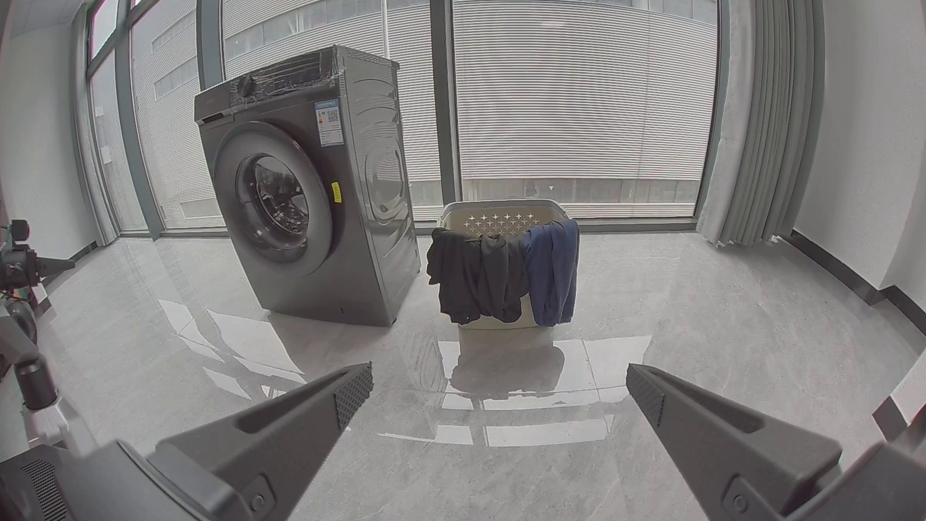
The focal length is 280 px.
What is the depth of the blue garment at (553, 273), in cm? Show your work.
True span ≈ 12.6 cm
Edge pixels: (527, 277), (576, 270)
Span in the image = √((576 − 527)² + (277 − 270)²) = 49 px
Distance = focal length × true span ÷ span in the image = 280 × 12.6 ÷ 49 = 72.0 cm
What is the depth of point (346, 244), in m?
0.72
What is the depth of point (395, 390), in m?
0.65
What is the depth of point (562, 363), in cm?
72.5
